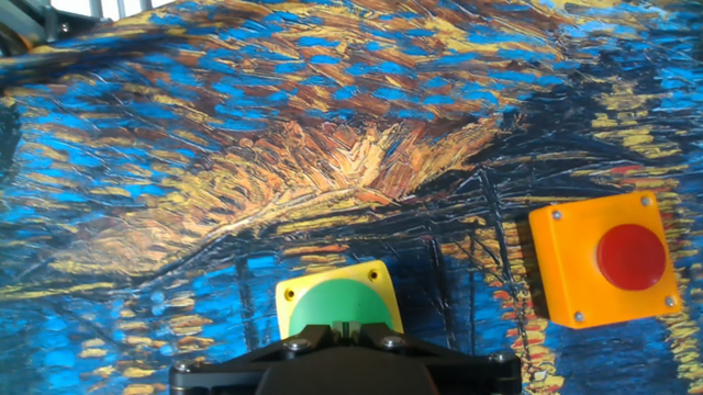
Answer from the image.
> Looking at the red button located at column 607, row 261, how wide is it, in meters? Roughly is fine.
0.04 meters
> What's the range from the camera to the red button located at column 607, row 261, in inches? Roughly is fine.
11 inches
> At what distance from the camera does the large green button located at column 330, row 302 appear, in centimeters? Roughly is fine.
28 centimeters
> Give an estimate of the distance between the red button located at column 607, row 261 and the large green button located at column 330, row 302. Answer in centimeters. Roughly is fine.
16 centimeters
